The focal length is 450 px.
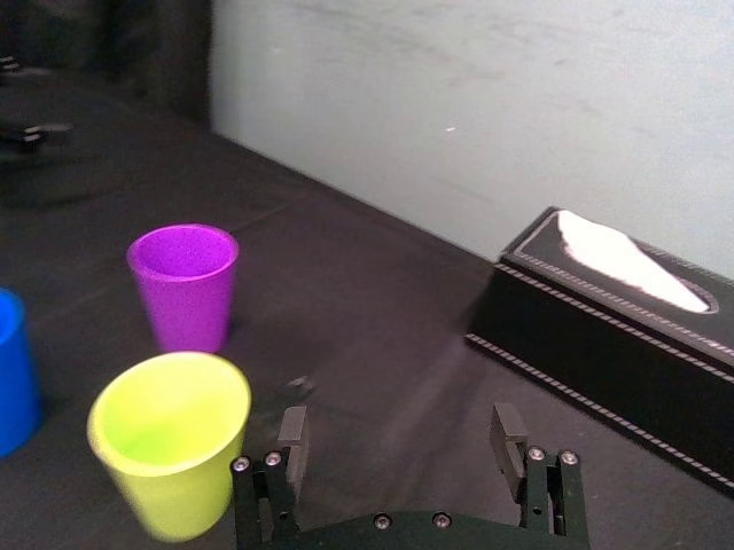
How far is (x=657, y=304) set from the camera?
0.314m

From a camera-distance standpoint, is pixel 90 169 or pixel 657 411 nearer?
pixel 657 411

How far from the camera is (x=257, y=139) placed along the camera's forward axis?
101.8 cm

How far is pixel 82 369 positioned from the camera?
302 mm

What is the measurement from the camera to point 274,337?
0.357 metres

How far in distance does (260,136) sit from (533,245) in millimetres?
814

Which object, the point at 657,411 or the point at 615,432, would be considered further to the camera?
the point at 615,432

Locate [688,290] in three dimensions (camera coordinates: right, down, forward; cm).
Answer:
(23.5, 0.6, 33.2)

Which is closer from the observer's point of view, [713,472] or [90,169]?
[713,472]

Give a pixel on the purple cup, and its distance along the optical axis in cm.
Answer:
[185, 288], 27.2 cm

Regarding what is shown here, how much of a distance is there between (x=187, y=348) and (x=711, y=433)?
0.358m

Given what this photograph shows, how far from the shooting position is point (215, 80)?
1017 millimetres

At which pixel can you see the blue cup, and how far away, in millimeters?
(9,371), 222 millimeters

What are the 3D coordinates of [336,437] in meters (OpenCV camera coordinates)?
(-0.023, 0.101, 0.294)

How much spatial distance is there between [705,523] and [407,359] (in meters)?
0.222

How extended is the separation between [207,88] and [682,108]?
31.17 inches

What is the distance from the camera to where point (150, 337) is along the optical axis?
33.4 cm

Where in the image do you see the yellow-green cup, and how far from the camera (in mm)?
(173, 440), 240 mm

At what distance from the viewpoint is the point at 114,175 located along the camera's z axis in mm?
517

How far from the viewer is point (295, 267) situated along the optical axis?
437mm
